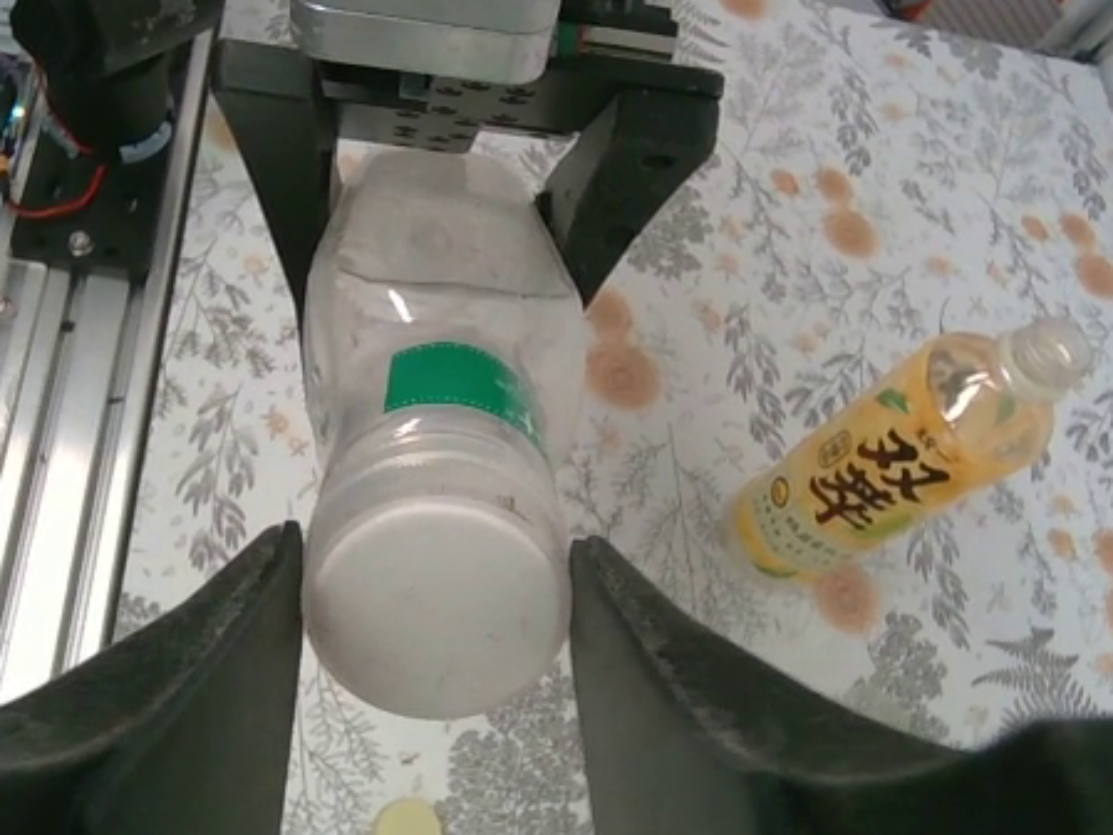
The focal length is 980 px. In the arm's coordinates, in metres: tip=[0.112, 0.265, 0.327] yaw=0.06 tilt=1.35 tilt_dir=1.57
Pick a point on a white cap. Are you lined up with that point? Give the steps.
White cap: at (439, 595)
Spot straight below the gripper: (437, 555)
Offset right in the picture ≈ -0.002 m
Offset up in the picture ≈ -0.009 m
Picture right, in the arm's axes = (cos(yaw), sin(yaw)) = (cos(0.06), sin(0.06)) = (0.998, 0.060)
Picture up, in the arm's axes = (-sin(yaw), cos(yaw)) = (-0.060, 0.998)
Move = offset right × picture right + offset up × picture up = -0.002 × (0.998, 0.060) + (-0.009) × (-0.060, 0.998) = (-0.001, -0.009) m
New position = tip + move = (0.112, 0.265) + (-0.001, -0.009) = (0.111, 0.256) m
Distance to move = √((-0.001)² + (-0.009)²) = 0.009 m
Lined up (within 0.02 m)? 0.009 < 0.02, so yes
